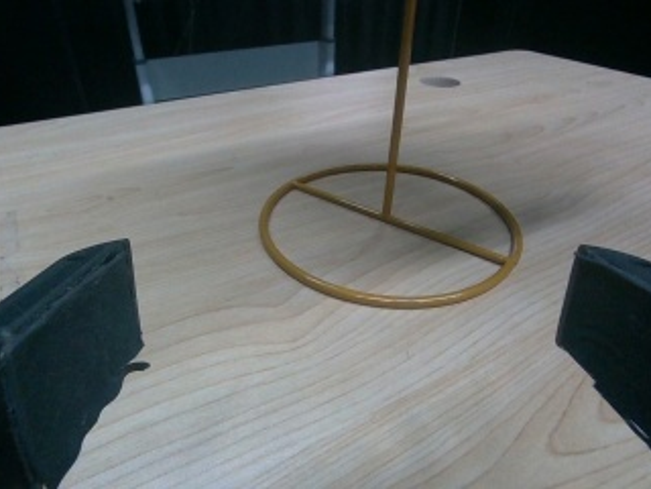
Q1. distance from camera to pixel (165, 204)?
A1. 29.9 cm

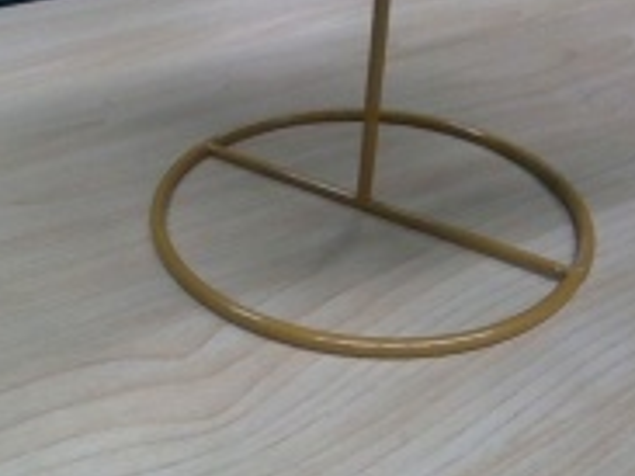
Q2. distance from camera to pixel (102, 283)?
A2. 24.7 cm

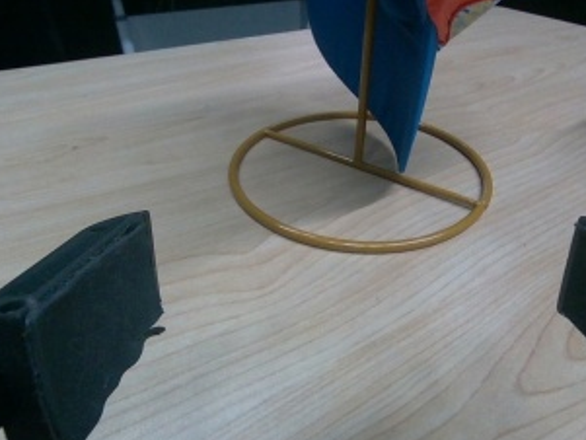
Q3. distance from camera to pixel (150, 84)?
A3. 39.1 cm

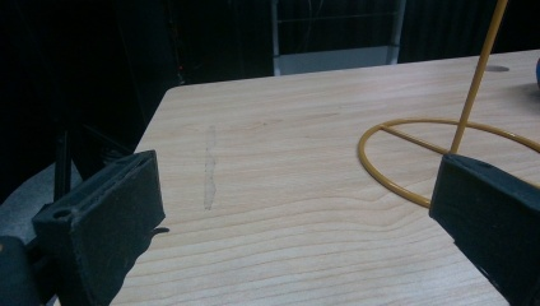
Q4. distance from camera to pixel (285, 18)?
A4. 168.9 cm

